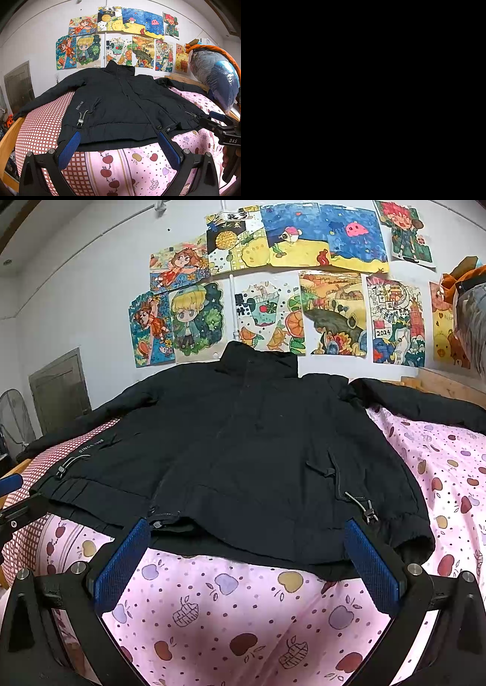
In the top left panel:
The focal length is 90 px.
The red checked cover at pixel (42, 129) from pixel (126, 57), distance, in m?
about 0.899 meters
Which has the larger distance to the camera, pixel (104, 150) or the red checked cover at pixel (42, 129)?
the red checked cover at pixel (42, 129)
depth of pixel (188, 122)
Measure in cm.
about 22.3 centimeters
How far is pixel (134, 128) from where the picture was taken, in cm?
about 18.5 centimeters
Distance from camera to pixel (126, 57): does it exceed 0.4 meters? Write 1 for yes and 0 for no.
1
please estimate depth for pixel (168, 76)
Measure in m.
about 0.925 meters
